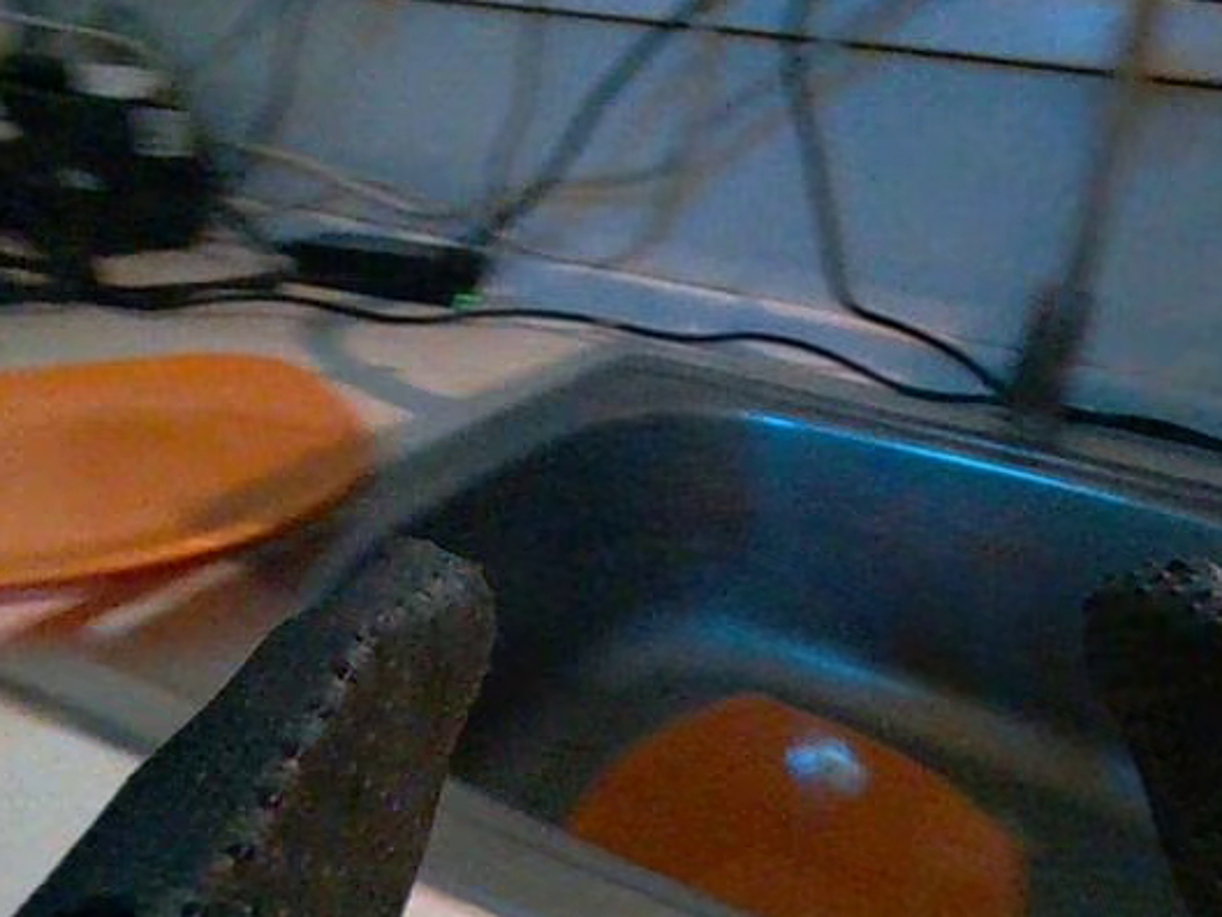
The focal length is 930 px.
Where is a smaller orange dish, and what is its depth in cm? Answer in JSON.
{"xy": [755, 802], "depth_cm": 43.6}
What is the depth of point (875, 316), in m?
0.600
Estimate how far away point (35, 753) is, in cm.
24.8
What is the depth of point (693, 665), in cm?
58.2
